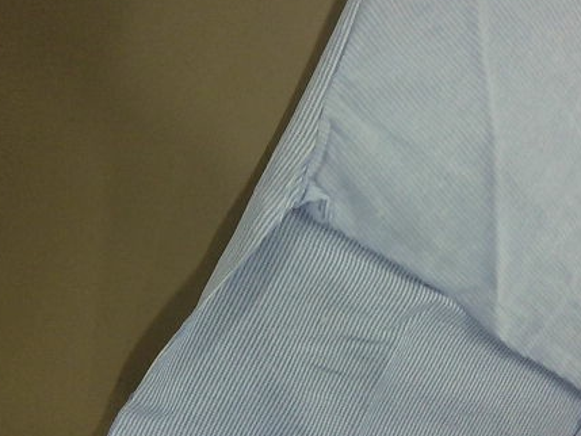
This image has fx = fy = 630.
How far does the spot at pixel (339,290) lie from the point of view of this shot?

The depth is 32.9 cm.

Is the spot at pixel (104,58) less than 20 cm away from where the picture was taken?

No.

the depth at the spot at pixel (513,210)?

Estimated at 34.8 cm.

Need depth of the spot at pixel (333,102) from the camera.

31.7 cm or so.

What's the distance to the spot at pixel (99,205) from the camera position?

It's 30.2 cm away.

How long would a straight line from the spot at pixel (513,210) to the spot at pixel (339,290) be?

Roughly 10.8 cm.

